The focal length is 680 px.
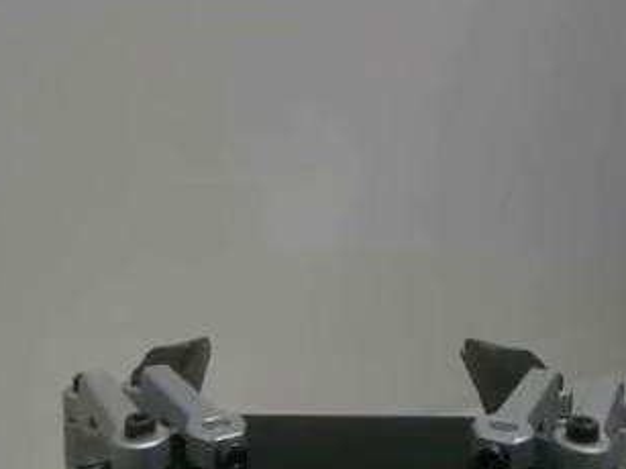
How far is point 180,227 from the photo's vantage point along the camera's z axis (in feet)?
1.936

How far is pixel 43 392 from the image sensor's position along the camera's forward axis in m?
0.597

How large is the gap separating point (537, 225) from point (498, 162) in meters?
0.064

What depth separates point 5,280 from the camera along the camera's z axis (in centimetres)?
60.3

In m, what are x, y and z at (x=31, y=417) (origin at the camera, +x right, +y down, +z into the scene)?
(-0.248, 0.160, 0.601)

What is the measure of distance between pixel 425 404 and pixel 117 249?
0.302 meters

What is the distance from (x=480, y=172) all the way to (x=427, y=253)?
82mm

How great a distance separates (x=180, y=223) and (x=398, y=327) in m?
0.209

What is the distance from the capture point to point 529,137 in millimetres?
562

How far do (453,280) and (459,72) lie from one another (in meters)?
0.175

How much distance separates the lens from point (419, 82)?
0.554m

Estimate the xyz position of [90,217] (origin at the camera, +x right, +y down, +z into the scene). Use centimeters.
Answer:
(-19.6, -1.6, 59.4)

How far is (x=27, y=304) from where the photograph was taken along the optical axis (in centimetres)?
60.4

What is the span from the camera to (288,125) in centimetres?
56.1

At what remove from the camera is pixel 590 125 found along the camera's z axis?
562 millimetres

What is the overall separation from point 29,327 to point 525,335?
17.08 inches

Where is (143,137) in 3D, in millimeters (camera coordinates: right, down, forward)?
(-146, -84, 578)

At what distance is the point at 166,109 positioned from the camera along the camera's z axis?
56.6 cm
